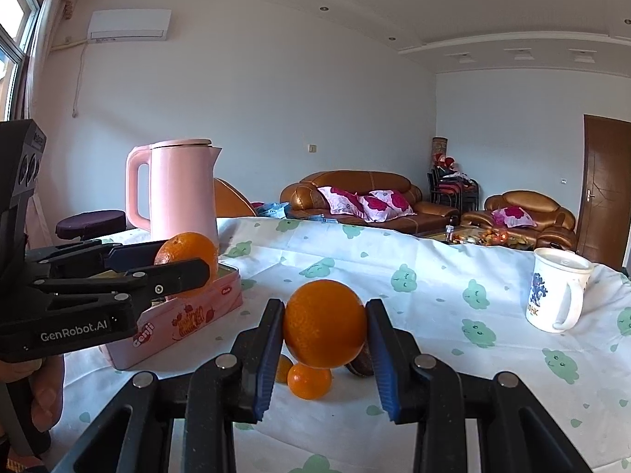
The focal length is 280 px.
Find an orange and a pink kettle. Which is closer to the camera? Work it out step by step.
Orange: pixel (325, 325), depth: about 10.2 cm
Pink kettle: pixel (182, 166), depth: about 44.5 cm
Depths: 10.2 < 44.5
Closer to the camera: orange
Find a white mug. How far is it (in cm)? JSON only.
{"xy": [561, 273], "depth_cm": 25.6}
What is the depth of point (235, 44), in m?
2.296
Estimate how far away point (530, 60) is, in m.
2.647
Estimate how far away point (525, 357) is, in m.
0.233
